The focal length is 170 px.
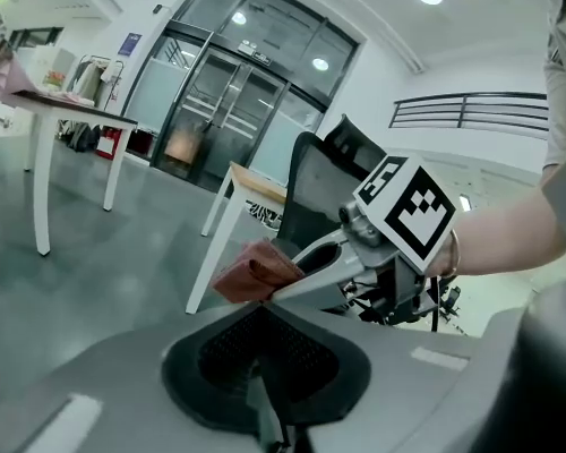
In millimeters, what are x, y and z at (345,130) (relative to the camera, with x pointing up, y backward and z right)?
(336, -551, 231)

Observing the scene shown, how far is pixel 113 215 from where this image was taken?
946 millimetres

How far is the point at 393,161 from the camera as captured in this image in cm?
14.0

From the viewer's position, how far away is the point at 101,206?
91.6 centimetres

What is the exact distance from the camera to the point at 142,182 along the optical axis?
5.548ft

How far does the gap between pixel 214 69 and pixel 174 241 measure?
9.603ft

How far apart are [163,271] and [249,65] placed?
3353mm

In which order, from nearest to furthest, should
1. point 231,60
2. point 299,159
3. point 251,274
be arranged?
point 251,274 < point 299,159 < point 231,60

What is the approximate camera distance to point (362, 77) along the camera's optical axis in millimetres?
2579

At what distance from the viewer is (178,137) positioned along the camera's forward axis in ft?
7.719

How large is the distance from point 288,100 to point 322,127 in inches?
31.66

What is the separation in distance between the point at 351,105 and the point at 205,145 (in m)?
2.810

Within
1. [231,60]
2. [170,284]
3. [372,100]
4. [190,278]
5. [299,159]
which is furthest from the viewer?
[372,100]

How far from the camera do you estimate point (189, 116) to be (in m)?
2.273

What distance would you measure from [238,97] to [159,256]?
9.242ft

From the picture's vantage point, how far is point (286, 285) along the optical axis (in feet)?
0.565

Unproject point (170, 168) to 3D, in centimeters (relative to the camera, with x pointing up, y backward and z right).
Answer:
(101.8, -250.2, -194.8)

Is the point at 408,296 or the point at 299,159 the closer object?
the point at 408,296

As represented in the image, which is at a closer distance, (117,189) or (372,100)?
(117,189)

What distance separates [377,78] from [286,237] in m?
4.184

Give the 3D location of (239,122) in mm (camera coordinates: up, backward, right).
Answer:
(1791, -2591, -716)

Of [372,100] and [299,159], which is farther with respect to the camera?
[372,100]

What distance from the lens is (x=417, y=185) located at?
104mm
